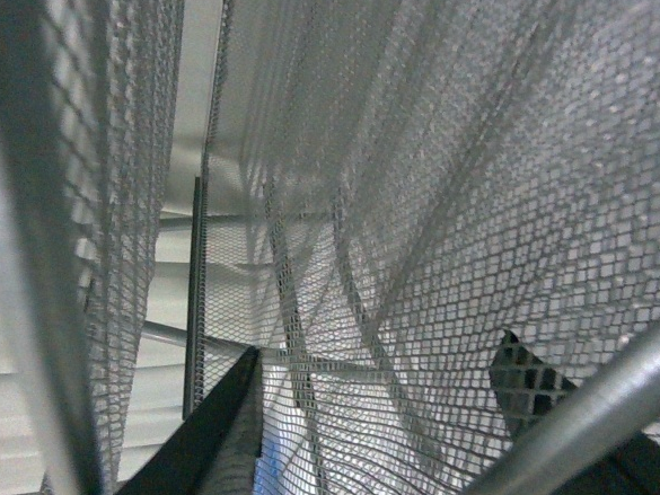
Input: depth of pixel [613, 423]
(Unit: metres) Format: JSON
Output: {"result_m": 0.061}
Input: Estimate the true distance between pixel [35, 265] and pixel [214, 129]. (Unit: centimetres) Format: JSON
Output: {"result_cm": 31.8}
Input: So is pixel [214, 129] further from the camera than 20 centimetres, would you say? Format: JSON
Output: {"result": true}
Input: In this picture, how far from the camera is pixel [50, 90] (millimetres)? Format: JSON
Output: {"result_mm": 50}
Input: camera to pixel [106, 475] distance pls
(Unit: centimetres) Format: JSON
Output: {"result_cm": 6.7}
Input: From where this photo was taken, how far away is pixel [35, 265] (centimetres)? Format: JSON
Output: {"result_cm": 4.9}
